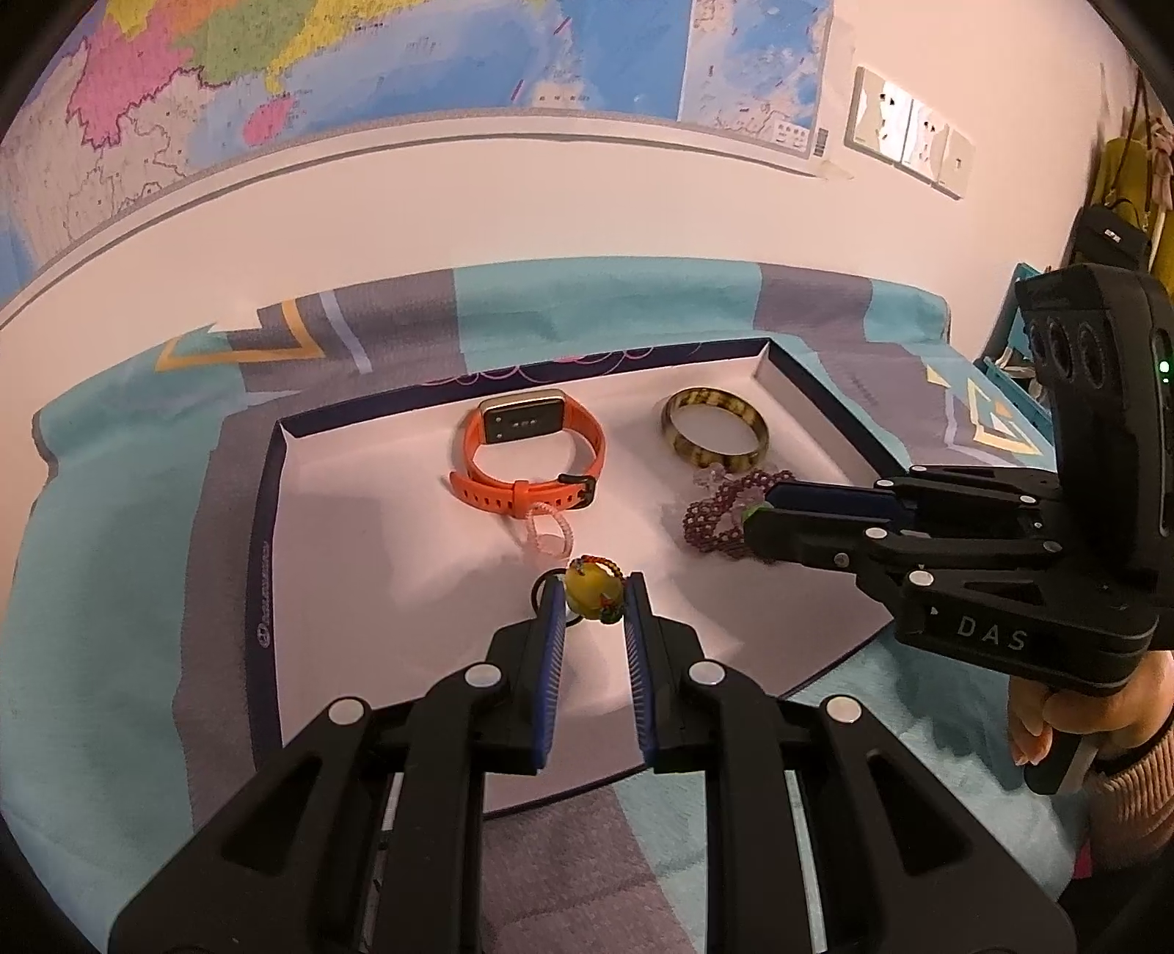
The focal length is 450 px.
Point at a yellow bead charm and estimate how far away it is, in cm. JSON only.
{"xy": [592, 588], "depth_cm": 12.4}
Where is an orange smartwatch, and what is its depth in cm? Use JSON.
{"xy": [529, 450], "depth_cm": 22.4}
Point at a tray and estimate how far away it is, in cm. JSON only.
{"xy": [352, 558], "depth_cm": 17.1}
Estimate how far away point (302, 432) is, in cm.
19.3
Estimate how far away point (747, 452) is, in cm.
23.8
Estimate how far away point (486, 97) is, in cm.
20.3
